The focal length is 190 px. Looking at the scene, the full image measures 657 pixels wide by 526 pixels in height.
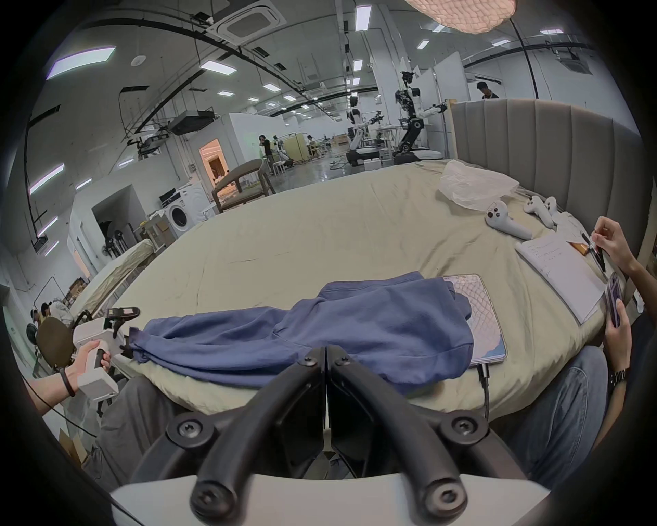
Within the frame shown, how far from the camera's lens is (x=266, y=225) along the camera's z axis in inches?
27.18

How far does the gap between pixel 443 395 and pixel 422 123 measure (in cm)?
294.9

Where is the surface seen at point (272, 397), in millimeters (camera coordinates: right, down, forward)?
(-22, 51, 61)

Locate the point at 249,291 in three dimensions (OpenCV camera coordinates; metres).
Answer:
(-0.168, 0.061, 0.390)

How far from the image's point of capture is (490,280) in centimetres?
24.8

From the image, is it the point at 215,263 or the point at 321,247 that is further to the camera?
the point at 215,263

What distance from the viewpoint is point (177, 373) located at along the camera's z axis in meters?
0.24

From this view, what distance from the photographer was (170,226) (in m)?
2.73

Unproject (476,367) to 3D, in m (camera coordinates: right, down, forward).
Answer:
(0.172, 0.121, 0.162)

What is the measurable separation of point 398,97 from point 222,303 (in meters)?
3.01

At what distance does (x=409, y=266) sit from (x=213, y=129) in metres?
8.61

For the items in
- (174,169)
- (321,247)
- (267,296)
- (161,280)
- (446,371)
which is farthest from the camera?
(174,169)

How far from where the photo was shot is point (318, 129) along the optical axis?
6365 millimetres

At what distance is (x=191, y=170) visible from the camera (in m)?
6.10

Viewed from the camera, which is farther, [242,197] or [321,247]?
[242,197]

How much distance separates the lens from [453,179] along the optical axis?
46.7 cm

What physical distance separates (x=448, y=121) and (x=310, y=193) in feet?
10.20

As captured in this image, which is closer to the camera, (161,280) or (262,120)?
(161,280)

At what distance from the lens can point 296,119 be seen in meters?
6.16

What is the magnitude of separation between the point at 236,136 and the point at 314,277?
7.79m

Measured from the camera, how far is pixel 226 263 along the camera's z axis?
53.6 centimetres

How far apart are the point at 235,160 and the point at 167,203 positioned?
499.7 centimetres

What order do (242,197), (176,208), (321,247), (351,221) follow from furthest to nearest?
(176,208)
(242,197)
(351,221)
(321,247)
